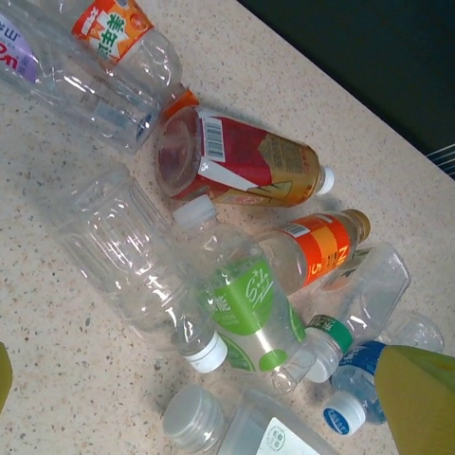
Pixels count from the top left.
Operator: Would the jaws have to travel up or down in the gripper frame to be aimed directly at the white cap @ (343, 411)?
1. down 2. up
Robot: 1
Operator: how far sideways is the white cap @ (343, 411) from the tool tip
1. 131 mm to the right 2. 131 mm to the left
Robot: 1
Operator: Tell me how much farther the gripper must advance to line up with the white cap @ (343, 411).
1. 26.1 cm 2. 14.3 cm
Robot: 2
